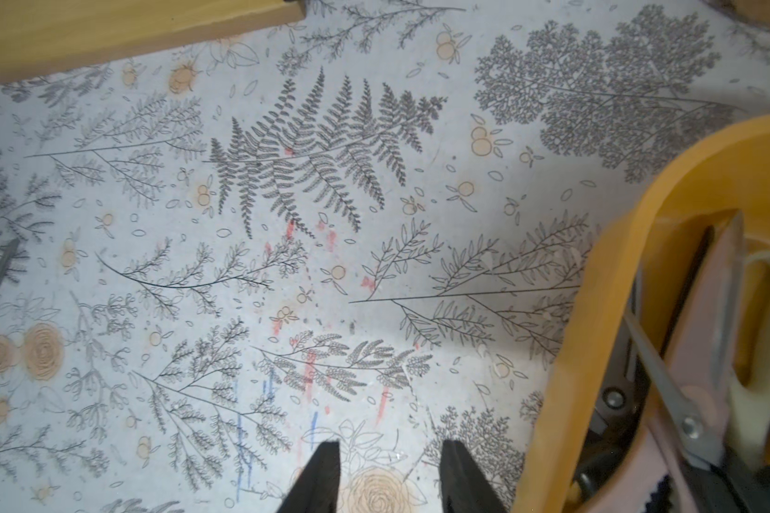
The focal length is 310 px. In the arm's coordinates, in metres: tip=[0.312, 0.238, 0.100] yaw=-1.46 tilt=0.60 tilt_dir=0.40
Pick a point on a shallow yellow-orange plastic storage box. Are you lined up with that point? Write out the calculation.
Shallow yellow-orange plastic storage box: at (759, 179)
Spot straight below the gripper: (419, 392)
Gap right in the picture ≈ 0.135 m
Gap up in the picture ≈ 0.089 m
Picture right, in the arm's axes = (cos(yaw), sin(yaw)) = (cos(-1.46), sin(-1.46)) = (0.111, -0.994)
Picture up, in the arm's axes = (-sin(yaw), cos(yaw)) = (0.994, 0.111)
Move = gap right × picture right + gap up × picture up = 0.135 × (0.111, -0.994) + 0.089 × (0.994, 0.111) = (0.103, -0.124) m
Goal = tip + move = (0.312, 0.238) + (0.103, -0.124) = (0.415, 0.114) m
Length of the move = √(0.103² + (-0.124)²) = 0.161 m
Lined up (within 0.02 m)? 0.161 ≥ 0.02, so no
